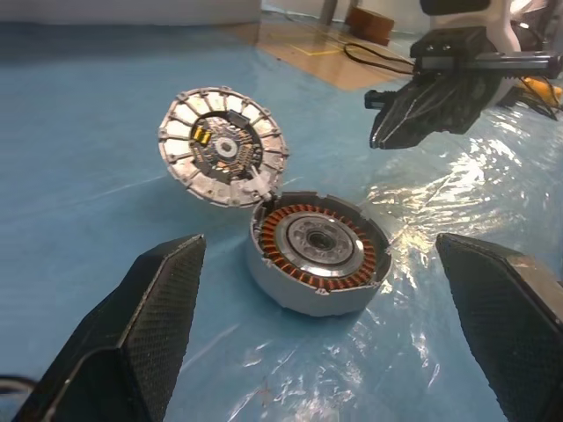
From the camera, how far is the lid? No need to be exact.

I'd estimate 24 cm.

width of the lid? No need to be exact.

I'd put it at 9 cm.

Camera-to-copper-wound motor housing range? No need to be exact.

22 cm, roughly.

